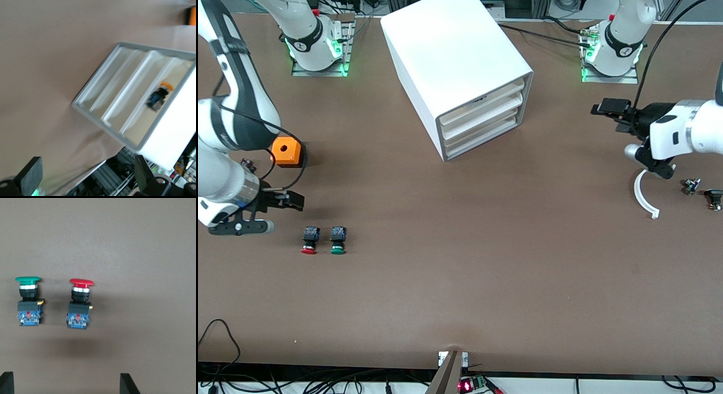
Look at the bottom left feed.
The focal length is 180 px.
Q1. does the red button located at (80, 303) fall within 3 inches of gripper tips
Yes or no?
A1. No

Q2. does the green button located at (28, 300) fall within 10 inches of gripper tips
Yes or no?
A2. Yes

